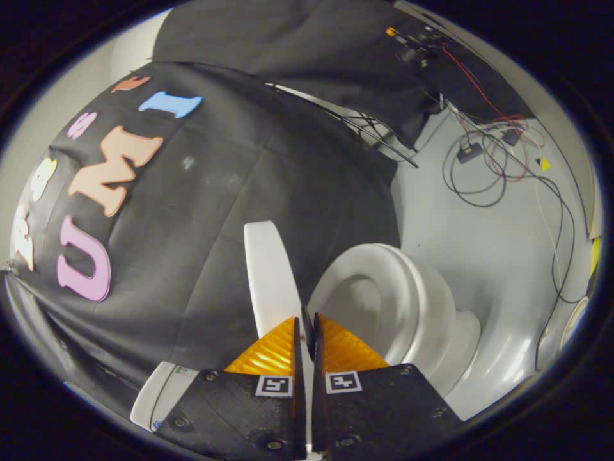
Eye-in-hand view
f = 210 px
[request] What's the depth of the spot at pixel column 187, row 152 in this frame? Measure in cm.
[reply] 59.4 centimeters
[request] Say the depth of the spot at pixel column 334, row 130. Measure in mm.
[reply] 840 millimeters
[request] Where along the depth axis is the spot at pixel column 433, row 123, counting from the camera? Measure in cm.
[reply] 84.2 centimeters
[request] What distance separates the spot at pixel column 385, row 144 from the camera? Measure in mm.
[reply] 964 millimeters
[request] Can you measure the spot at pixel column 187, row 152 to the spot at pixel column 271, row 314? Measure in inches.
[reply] 28.0 inches
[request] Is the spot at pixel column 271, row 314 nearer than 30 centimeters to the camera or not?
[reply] Yes
